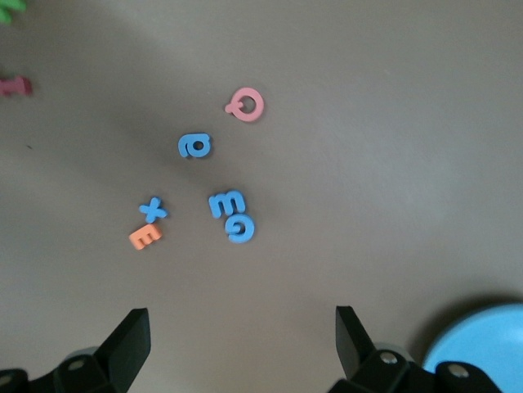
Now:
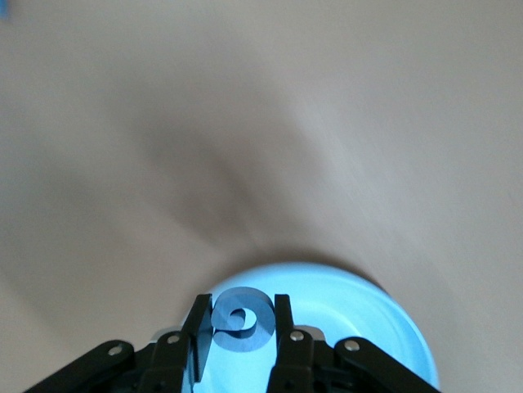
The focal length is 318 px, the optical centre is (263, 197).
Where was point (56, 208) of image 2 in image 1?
[303, 316]
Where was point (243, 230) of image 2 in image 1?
[434, 293]
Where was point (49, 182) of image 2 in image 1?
[294, 302]
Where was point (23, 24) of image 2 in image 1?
[258, 210]
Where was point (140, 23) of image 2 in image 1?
[338, 187]
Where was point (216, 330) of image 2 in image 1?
moved
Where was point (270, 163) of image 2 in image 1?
[443, 247]
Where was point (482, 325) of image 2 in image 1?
out of view
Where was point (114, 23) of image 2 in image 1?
[320, 192]
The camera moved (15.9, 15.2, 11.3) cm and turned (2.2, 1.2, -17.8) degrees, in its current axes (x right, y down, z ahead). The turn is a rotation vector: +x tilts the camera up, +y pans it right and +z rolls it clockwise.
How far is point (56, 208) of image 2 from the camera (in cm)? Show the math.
Match in image 1: (303, 316)
Lens distortion: small
With the camera's turn undone = (303, 316) rotated by (-2.2, -1.2, 17.8) degrees = (256, 335)
Parallax in x = 256 - 56 = 200 px
Pixels from centre = 256 - 263 = -7 px
Depth = (focal length * move right - pixels from centre * move ahead) / parallax = (318 * 15.9 - (-7) * 11.3) / 200 = (5056.2 - (-79.1)) / 200 = 5135.3 / 200 = 25.7 cm
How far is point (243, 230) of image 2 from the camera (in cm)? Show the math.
Match in image 1: (434, 293)
Lens distortion: small
With the camera's turn undone = (434, 293) rotated by (-2.2, -1.2, 17.8) degrees = (389, 352)
Parallax in x = 389 - 243 = 146 px
Pixels from centre = 389 - 263 = 126 px
Depth = (focal length * move right - pixels from centre * move ahead) / parallax = (318 * 15.9 - 126 * 11.3) / 146 = (5056.2 - 1423.8) / 146 = 3632.4 / 146 = 24.9 cm
